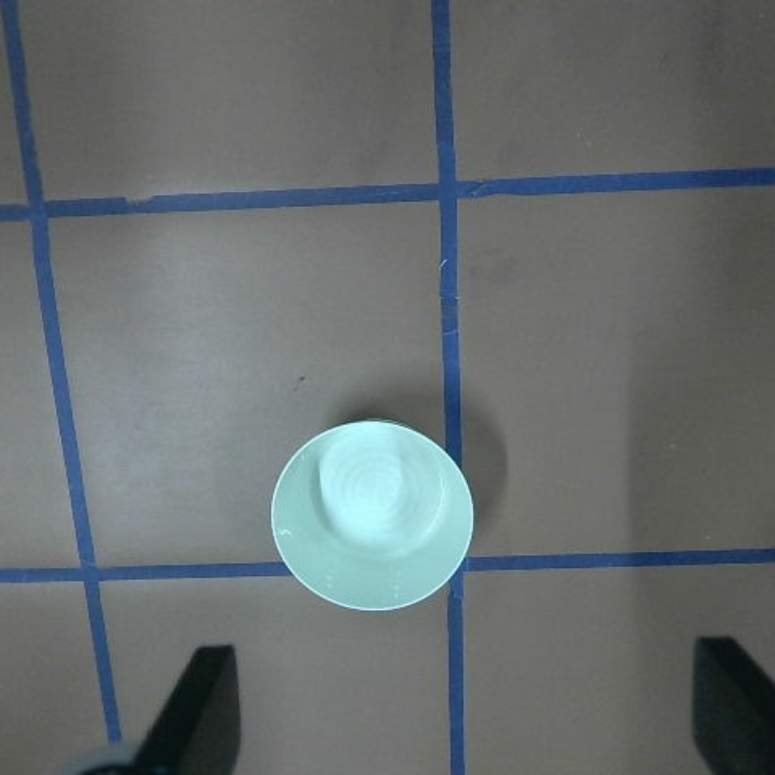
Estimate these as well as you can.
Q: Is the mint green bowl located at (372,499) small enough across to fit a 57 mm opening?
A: no
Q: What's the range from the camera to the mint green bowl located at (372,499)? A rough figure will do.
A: about 19 in
